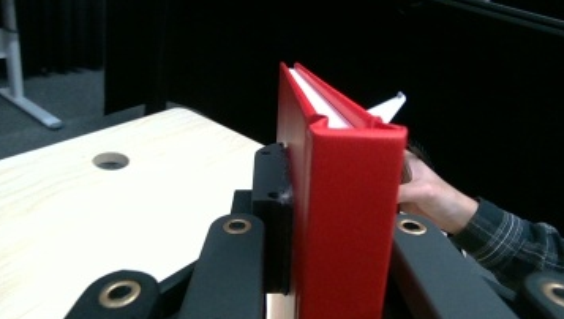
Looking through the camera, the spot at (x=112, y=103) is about 161 centimeters away.
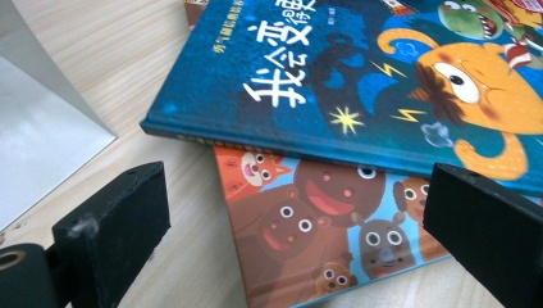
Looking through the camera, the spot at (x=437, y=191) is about 9 centimeters away.
